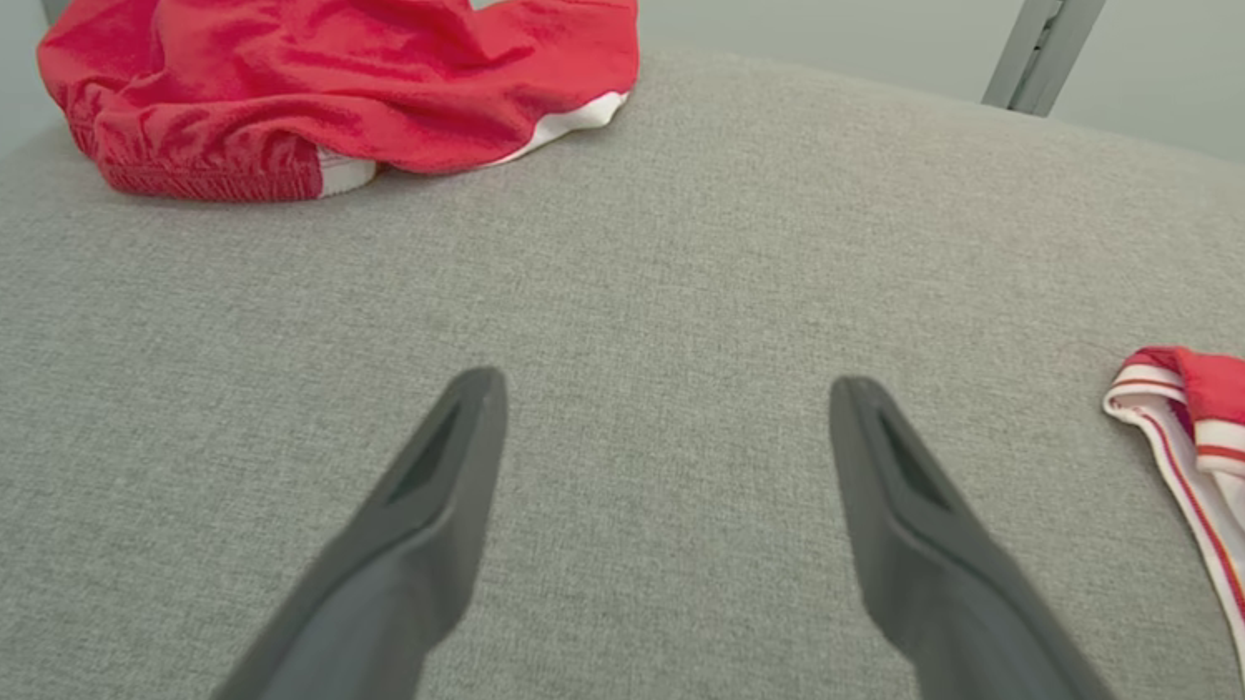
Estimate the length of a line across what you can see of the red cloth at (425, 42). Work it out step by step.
Real size ≈ 27.0 cm
Opposite edges: (42, 42), (635, 42)
Size in the image = 635 − 42 = 593 px
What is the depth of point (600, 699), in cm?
20.0
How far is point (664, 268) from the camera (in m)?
0.305
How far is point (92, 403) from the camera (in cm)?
23.1
